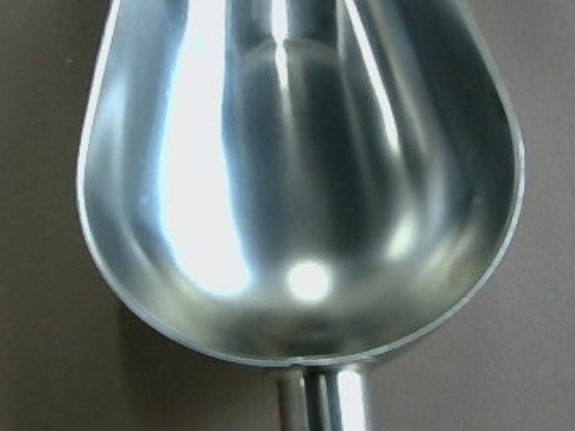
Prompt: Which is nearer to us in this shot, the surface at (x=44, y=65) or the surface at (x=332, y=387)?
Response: the surface at (x=332, y=387)

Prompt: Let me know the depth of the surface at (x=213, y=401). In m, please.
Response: 0.198 meters

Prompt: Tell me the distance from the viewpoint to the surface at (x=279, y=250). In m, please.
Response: 0.185 meters

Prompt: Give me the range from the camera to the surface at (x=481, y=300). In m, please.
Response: 0.202 meters

